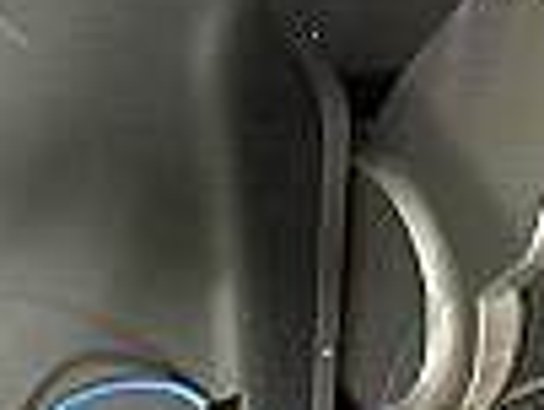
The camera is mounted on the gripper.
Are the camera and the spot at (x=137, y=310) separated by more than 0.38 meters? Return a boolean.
False
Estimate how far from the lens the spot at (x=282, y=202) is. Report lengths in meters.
0.186 meters.
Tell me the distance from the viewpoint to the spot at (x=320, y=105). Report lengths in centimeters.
16.8 centimeters.
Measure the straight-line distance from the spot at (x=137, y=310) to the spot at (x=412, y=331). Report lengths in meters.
0.106 meters.
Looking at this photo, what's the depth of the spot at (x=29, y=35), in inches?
6.6 inches.
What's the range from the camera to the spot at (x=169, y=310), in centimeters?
19.7 centimeters.
